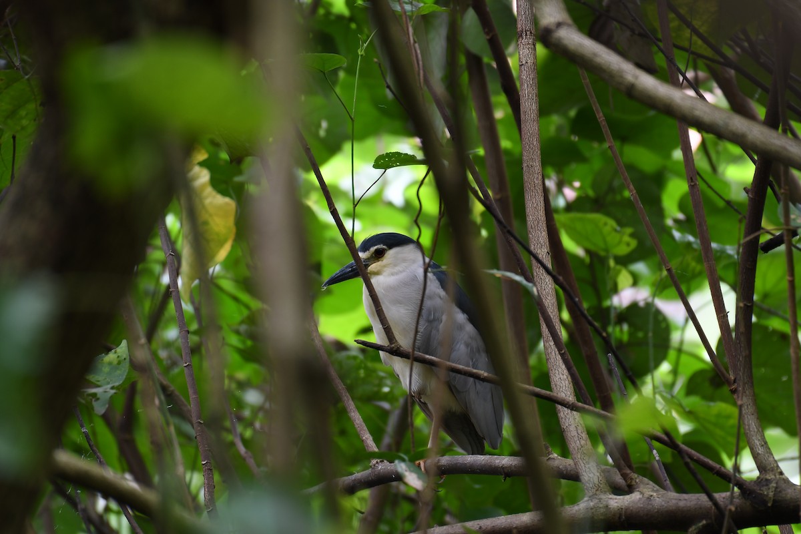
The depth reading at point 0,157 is fifty inches.
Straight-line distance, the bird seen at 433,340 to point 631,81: thirty-three inches.
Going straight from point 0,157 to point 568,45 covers twenty-eight inches.
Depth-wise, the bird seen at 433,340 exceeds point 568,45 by thirty inches.
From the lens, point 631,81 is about thirty-seven inches away.
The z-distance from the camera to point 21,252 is thirty-three inches.
